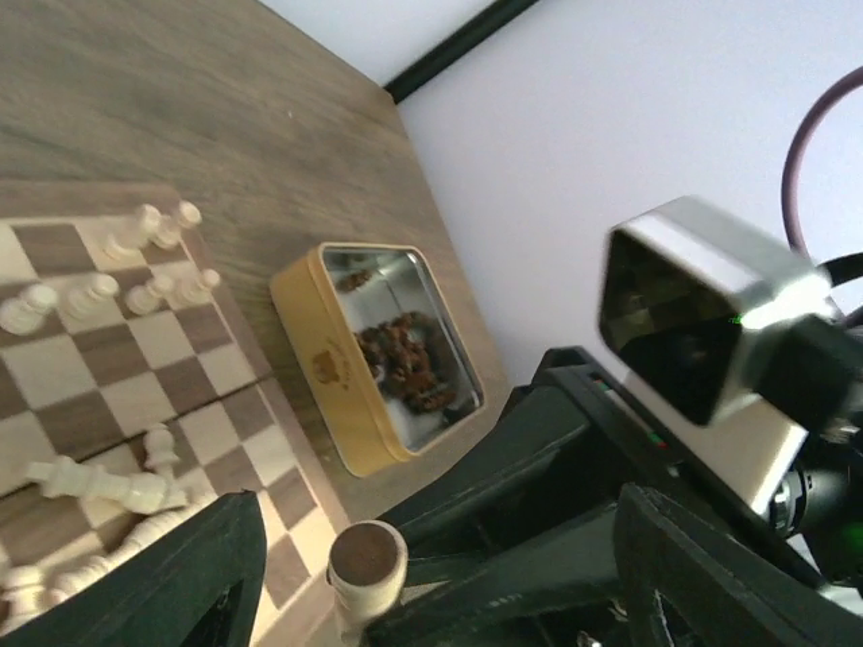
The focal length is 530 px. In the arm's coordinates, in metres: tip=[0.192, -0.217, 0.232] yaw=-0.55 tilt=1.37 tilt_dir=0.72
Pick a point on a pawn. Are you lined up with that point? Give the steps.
Pawn: pixel (22, 313)
Where the gripper would land if lowered vertically: (333, 554)
Offset right in the picture ≈ -0.052 m
Offset up in the picture ≈ 0.124 m
Picture right, in the arm's axes = (cos(yaw), sin(yaw)) = (cos(-0.55), sin(-0.55)) = (0.853, -0.523)
Picture up, in the arm's axes = (-sin(yaw), cos(yaw)) = (0.523, 0.853)
Move = offset right × picture right + offset up × picture up = -0.052 × (0.853, -0.523) + 0.124 × (0.523, 0.853) = (0.020, 0.133) m
Target = tip + move = (0.192, -0.217) + (0.020, 0.133) = (0.212, -0.084) m
Length of the move = √(0.020² + 0.133²) = 0.134 m
Lined up (within 0.02 m)? 0.134 ≥ 0.02, so no
